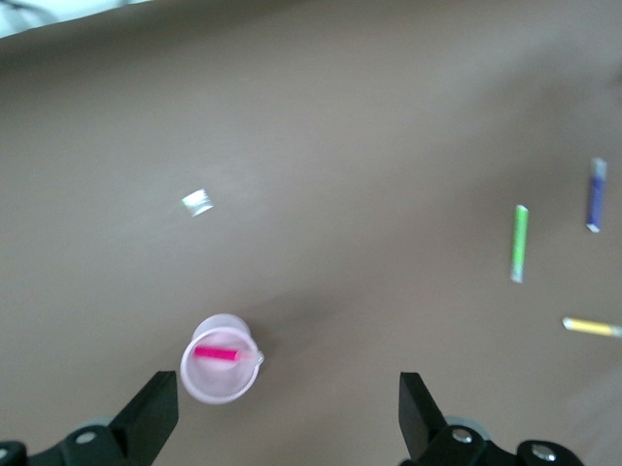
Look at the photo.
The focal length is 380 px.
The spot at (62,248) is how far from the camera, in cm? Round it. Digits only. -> 50
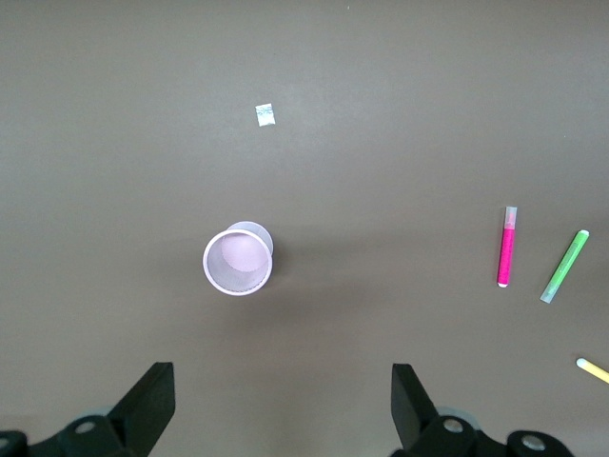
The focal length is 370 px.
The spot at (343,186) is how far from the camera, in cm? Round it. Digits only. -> 57
